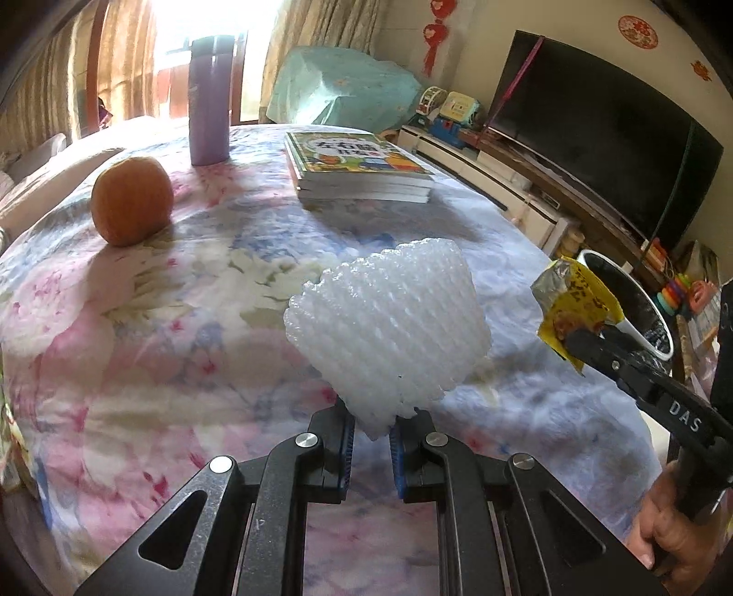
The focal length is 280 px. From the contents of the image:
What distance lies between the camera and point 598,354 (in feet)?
0.399

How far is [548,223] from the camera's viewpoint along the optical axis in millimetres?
996

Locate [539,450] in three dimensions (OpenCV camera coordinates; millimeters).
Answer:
(102, 81, 134)

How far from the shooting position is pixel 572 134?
86.4 centimetres

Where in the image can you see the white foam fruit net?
(390, 330)

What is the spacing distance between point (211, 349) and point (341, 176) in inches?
8.29

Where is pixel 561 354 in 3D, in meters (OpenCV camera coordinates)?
(0.120, 0.024, 0.146)

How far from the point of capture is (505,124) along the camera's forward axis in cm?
113.3

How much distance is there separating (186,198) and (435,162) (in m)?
1.474

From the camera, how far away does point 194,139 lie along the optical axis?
0.890 ft

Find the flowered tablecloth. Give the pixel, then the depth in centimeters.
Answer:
(138, 349), 12.5 centimeters

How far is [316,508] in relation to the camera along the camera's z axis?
0.102 m

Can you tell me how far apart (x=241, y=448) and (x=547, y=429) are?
0.176 metres

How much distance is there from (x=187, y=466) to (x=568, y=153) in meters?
1.561

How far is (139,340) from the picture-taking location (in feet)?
0.419

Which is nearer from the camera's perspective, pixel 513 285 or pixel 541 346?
pixel 541 346

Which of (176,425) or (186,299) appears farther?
(186,299)

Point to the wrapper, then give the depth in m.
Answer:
[577,307], 0.136 m

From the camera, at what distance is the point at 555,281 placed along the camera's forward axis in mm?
141

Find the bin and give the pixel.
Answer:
(642, 294)

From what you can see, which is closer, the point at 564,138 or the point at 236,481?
the point at 236,481
